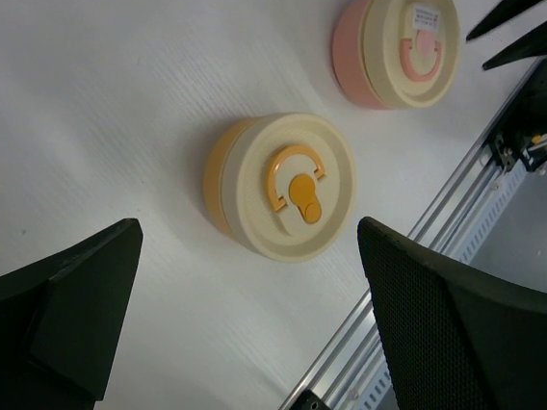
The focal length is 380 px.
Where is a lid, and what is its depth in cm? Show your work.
Pixel: (289, 181)
Opposite edges: (288, 114), (288, 261)
Apparent size = 261 − 114 = 147 px
Physical size ≈ 11.1 cm
Depth = focal length × physical size / apparent size = 380 × 11.1 / 147 = 28.7 cm
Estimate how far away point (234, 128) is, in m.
0.302
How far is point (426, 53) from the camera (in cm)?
34.3
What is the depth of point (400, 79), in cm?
33.5
